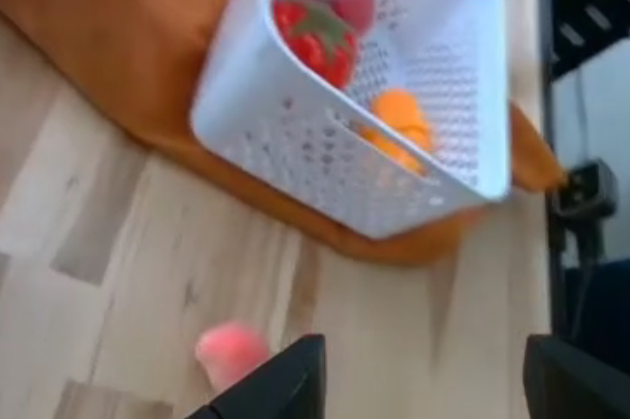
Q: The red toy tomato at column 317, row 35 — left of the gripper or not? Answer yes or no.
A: Yes
